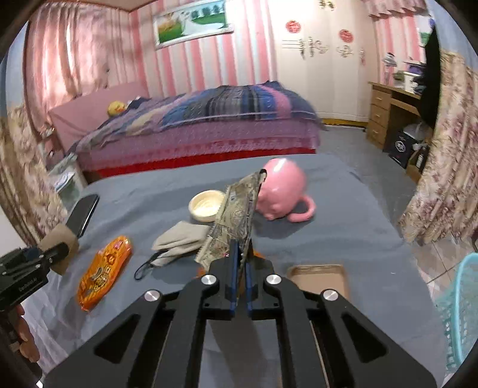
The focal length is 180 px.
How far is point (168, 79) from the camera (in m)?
2.490
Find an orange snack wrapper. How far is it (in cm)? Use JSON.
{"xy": [103, 273], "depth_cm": 20.0}
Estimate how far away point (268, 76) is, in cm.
244.2
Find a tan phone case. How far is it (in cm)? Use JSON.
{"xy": [320, 278], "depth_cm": 18.3}
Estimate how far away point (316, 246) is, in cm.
22.0
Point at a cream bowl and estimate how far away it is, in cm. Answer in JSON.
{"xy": [206, 206], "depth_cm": 29.4}
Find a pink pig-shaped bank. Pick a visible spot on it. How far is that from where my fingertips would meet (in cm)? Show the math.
Where the fingertips would meet: pixel (241, 246), depth ≈ 12.9 cm
Pink pig-shaped bank: pixel (281, 188), depth ≈ 24.4 cm
Ahead = object depth − fingertip depth = 24.4 − 12.9 = 11.5 cm
Right of the fingertips ≈ 5.5 cm
Down from the fingertips ≈ -4.6 cm
Total distance = √(ahead² + right² + down²) = √(11.5² + 5.5² + (-4.6)²) = 13.6 cm
